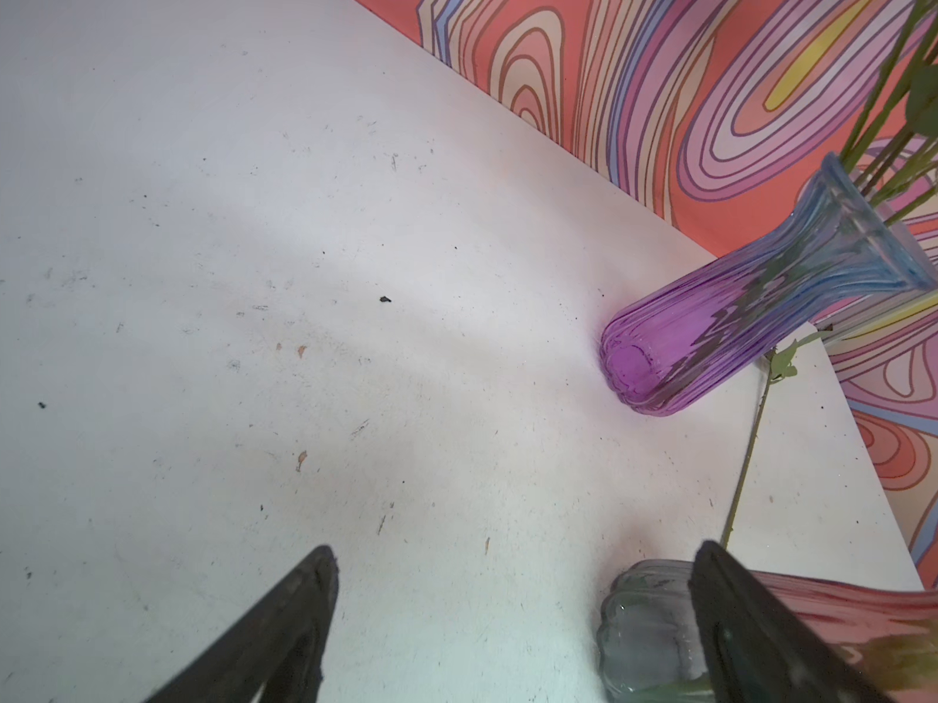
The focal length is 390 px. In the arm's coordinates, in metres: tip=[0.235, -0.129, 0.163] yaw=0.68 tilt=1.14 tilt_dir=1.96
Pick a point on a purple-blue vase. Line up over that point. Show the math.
Purple-blue vase: at (677, 343)
Where the gripper would land: (346, 601)
Error right in the image ≈ 0.206 m
Error up in the image ≈ 0.173 m
Image right, in the arm's axes = (cos(yaw), sin(yaw)) = (cos(0.68), sin(0.68)) = (0.778, 0.629)
Image up, in the arm's axes = (-sin(yaw), cos(yaw)) = (-0.629, 0.778)
Move = error right · image right + error up · image up = 0.206 · (0.778, 0.629) + 0.173 · (-0.629, 0.778) = (0.051, 0.264) m
New position = tip + move = (0.235, -0.129) + (0.051, 0.264) = (0.286, 0.135) m
Length of the move = √(0.051² + 0.264²) = 0.269 m
Lined up before moving (within 0.02 m)? 0.269 ≥ 0.02, so no
